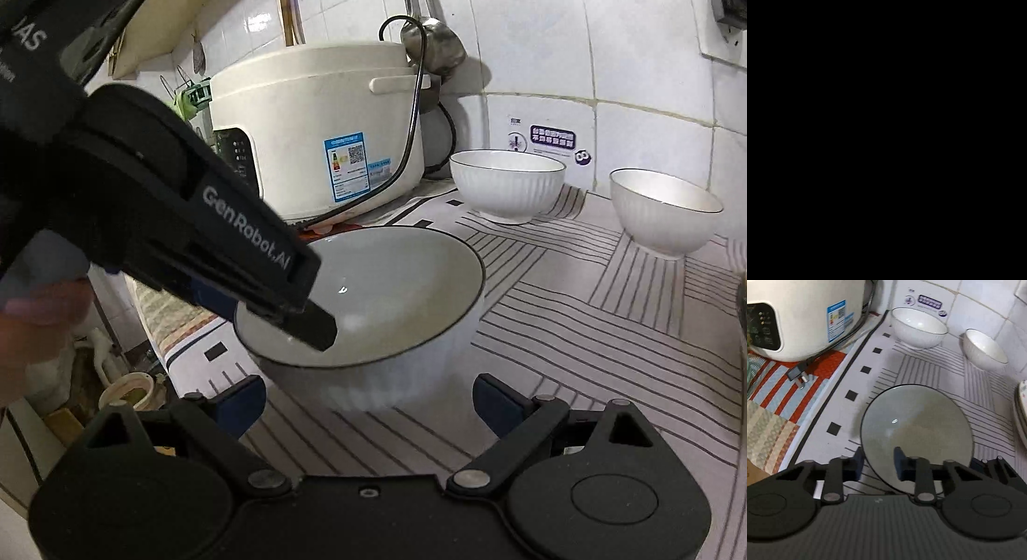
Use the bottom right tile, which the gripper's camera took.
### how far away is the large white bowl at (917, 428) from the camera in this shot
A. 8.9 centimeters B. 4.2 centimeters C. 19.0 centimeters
C. 19.0 centimeters

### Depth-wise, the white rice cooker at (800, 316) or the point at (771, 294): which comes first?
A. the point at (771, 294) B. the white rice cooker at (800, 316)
A. the point at (771, 294)

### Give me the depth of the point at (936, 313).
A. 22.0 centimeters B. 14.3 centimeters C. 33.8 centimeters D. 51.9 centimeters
C. 33.8 centimeters

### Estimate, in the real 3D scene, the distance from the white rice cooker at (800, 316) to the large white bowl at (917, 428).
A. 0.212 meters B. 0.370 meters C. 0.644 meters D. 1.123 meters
A. 0.212 meters

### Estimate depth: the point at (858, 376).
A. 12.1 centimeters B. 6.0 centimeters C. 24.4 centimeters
C. 24.4 centimeters

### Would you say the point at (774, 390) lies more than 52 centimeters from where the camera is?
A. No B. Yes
A. No

